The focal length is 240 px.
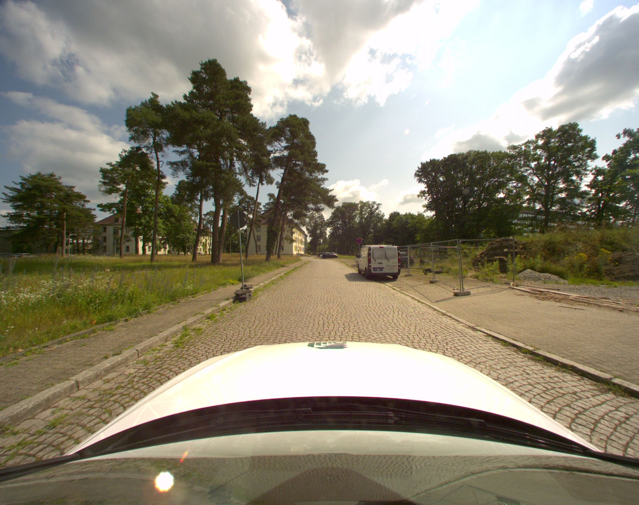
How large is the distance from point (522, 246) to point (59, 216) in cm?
6035

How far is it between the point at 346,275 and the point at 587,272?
12.3 m

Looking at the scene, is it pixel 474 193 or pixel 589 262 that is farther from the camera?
pixel 474 193

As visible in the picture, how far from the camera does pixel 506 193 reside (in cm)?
6188

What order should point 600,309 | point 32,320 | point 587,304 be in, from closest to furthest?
point 32,320, point 600,309, point 587,304

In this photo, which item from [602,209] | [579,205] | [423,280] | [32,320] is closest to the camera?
[32,320]

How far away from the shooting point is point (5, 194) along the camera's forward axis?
5360 cm

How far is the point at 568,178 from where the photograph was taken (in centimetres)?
4559

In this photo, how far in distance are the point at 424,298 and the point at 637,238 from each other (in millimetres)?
15576

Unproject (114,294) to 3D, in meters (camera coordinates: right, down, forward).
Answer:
(-4.93, 1.02, 5.63)

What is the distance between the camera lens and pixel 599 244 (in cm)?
1344

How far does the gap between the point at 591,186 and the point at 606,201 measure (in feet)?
26.7

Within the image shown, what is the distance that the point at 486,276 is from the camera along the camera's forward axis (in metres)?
12.3

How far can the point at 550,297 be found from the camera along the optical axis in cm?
739

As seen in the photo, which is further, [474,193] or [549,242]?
[474,193]

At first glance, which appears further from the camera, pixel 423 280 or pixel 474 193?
pixel 474 193

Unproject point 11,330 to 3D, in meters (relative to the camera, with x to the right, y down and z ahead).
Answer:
(-4.66, 1.17, 3.57)

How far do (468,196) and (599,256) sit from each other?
52.2 m

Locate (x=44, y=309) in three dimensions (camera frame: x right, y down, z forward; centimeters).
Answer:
(-516, 107, 441)

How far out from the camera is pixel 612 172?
4022 cm

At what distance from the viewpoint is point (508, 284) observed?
34.0 ft

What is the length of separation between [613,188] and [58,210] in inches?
3422

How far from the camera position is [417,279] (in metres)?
12.6
